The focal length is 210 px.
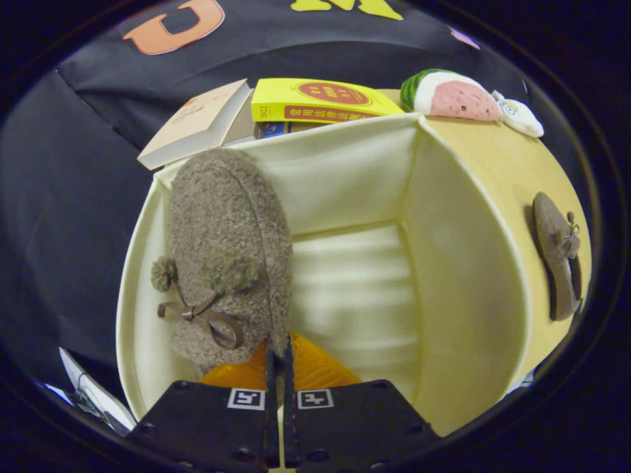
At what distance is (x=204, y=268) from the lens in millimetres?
106

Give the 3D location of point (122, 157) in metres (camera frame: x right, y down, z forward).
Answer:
(-0.686, -0.344, 0.468)

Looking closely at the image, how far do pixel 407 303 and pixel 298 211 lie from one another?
5.83 inches

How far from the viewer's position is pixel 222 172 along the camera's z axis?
105mm

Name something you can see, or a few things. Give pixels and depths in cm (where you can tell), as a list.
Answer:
- beige book [195,125]: 23.0 cm
- watermelon plush [449,95]
- open cream storage box [346,171]: 13.8 cm
- opened lid [491,197]
- small white toy [518,115]
- yellow book [320,100]: 26.3 cm

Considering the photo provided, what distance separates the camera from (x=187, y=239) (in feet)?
0.370

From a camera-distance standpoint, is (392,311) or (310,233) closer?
(392,311)

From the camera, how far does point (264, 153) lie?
0.112m

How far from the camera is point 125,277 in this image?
0.085 meters

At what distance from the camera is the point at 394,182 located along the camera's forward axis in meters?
0.158

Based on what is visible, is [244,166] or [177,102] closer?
[244,166]

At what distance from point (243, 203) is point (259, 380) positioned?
104 millimetres

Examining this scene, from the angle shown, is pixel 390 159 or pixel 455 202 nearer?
pixel 455 202

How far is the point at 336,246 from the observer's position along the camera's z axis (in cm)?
22.4

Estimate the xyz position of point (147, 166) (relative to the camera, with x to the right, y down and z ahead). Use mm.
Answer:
(-278, -141, 255)

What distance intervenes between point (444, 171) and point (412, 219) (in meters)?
0.089

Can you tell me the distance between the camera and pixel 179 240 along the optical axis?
0.378ft

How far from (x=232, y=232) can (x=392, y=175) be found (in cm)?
12.3
